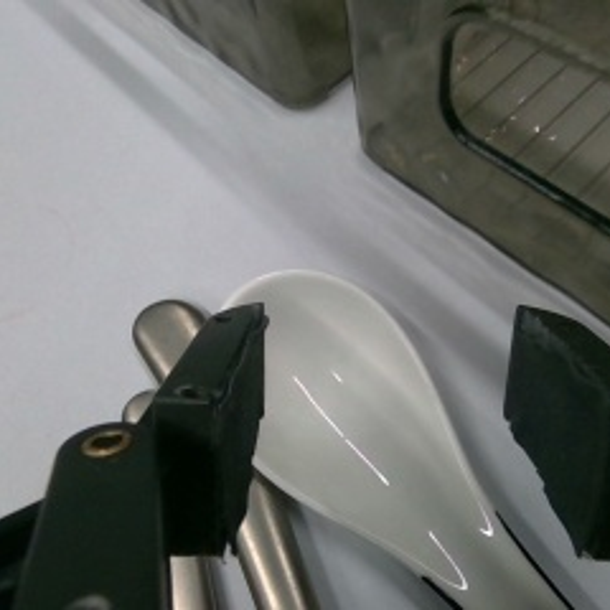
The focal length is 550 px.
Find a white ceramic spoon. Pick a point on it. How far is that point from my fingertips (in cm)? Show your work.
Where the fingertips would meet: pixel (376, 337), depth ≈ 11.2 cm
White ceramic spoon: pixel (362, 451), depth ≈ 10.4 cm
Forward = object depth − fingertip depth = 10.4 − 11.2 = -0.8 cm
Right of the fingertips ≈ -0.3 cm
Down from the fingertips ≈ 2.1 cm
Total distance = √(forward² + right² + down²) = √((-0.8)² + (-0.3)² + 2.1²) = 2.3 cm
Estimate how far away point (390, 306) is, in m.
0.137
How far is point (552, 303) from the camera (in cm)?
13.2
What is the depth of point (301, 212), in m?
0.154
